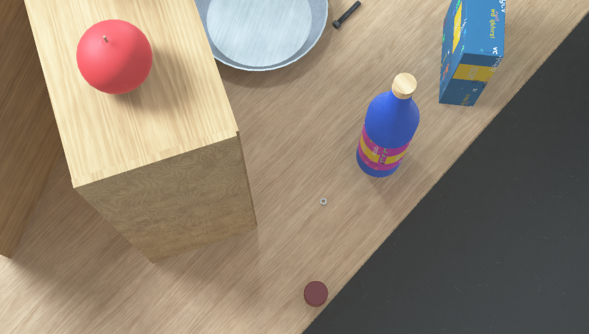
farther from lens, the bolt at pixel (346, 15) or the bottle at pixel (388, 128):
bolt
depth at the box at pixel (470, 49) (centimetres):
109
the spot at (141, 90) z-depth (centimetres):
79
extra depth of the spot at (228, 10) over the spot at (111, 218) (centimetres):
43
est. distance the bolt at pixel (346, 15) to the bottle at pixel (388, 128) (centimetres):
34
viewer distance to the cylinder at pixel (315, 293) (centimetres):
115
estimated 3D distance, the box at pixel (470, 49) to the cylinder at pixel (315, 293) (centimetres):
44
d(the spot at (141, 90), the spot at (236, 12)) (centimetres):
56
